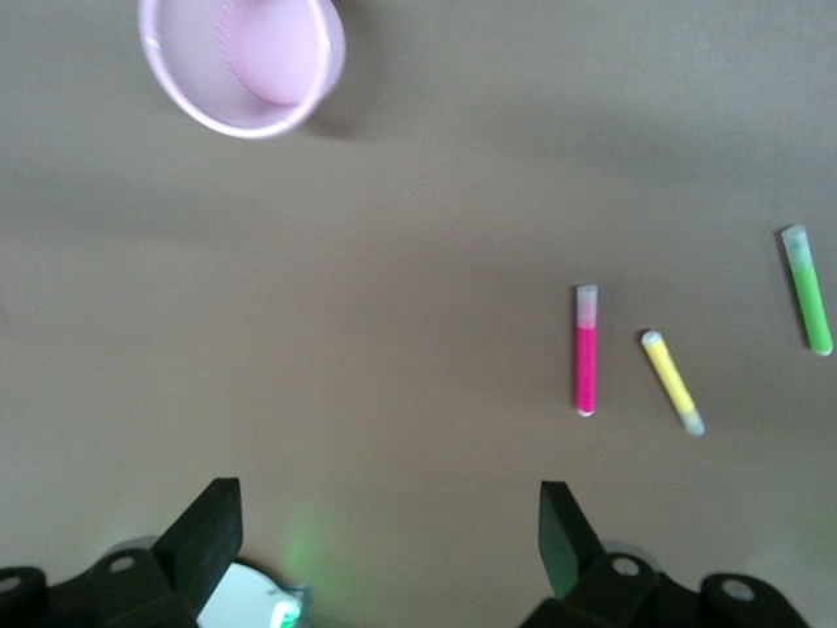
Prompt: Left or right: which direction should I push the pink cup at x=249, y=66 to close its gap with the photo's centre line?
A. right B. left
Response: A.

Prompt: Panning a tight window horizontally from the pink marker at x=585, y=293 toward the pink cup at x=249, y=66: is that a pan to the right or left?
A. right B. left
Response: B.

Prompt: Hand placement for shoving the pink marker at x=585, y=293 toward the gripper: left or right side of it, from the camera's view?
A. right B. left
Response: A.

